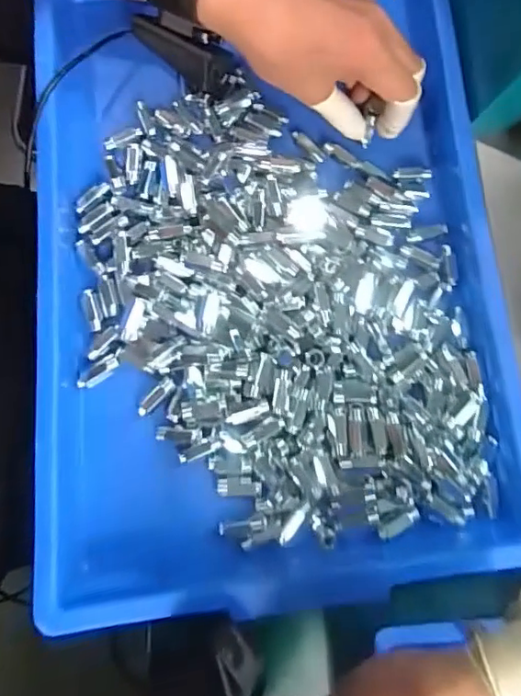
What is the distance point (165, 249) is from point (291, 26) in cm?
16.2

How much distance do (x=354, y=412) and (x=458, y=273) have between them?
0.119 metres

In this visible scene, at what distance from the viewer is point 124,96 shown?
1.239 ft

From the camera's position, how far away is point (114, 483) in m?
0.379

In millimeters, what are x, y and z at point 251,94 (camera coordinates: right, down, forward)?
(-7, -184, 365)

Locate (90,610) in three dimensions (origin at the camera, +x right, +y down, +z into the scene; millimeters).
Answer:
(-89, 129, 338)

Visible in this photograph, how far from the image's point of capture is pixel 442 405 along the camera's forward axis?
14.70 inches

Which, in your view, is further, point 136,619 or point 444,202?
point 444,202

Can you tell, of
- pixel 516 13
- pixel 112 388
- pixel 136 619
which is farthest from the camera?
pixel 516 13

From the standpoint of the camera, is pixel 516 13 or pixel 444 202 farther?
pixel 516 13

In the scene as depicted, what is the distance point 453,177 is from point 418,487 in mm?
207

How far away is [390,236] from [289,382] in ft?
0.402

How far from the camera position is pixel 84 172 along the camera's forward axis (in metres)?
0.370

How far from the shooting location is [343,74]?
0.312 m

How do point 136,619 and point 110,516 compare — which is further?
point 110,516

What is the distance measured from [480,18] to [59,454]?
1.617 feet

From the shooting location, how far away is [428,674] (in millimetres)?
268

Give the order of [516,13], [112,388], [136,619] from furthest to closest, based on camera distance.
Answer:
[516,13] → [112,388] → [136,619]

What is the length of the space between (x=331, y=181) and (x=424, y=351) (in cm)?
13.3

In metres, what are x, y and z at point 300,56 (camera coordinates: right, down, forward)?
(0.025, -0.182, 0.309)

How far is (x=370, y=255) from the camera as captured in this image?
374mm

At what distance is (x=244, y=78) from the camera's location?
0.374 meters

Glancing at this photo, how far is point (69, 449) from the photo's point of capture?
376mm
